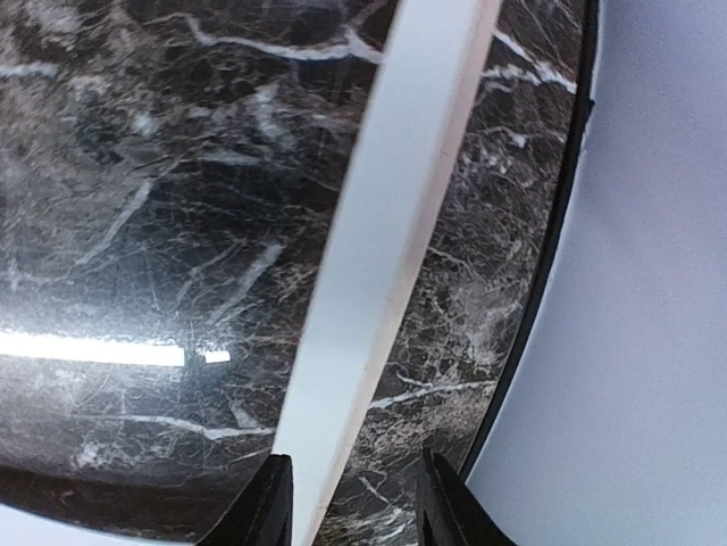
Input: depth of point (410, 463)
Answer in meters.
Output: 0.219 m
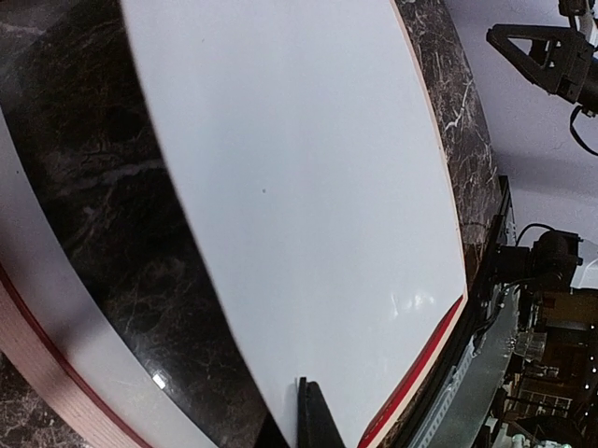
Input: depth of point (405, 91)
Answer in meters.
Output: 0.240 m
